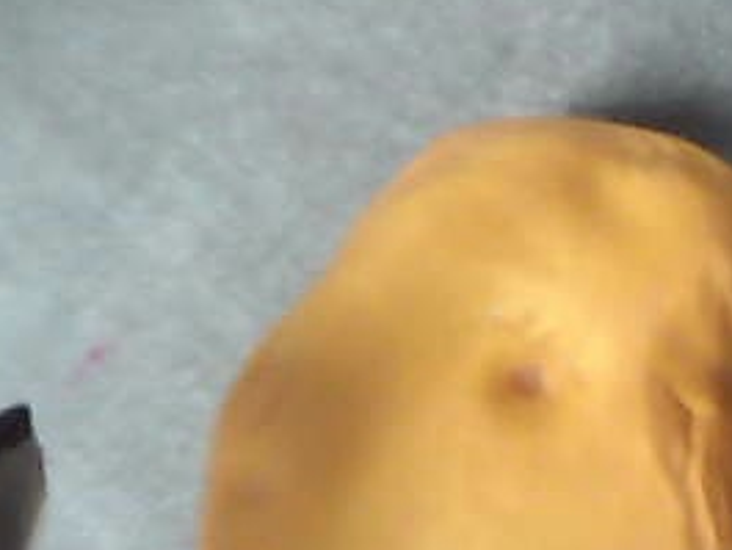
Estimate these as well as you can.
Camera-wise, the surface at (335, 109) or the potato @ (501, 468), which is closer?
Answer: potato @ (501, 468)
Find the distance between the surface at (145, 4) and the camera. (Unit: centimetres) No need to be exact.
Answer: 20
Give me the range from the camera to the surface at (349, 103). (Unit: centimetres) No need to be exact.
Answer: 19
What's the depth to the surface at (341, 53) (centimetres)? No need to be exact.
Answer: 19
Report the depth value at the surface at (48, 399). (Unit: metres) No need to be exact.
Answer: 0.20
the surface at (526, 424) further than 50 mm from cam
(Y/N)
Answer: Y
